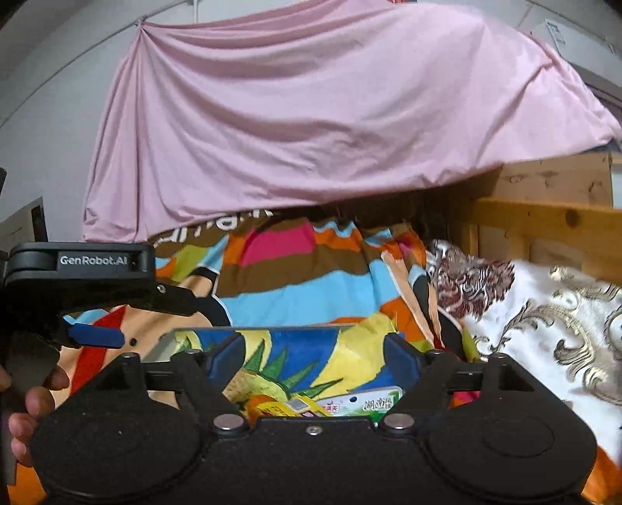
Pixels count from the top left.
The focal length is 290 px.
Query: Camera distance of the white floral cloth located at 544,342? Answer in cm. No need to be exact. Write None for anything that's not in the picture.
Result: 21 centimeters
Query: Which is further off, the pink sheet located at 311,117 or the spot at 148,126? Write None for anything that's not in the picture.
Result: the spot at 148,126
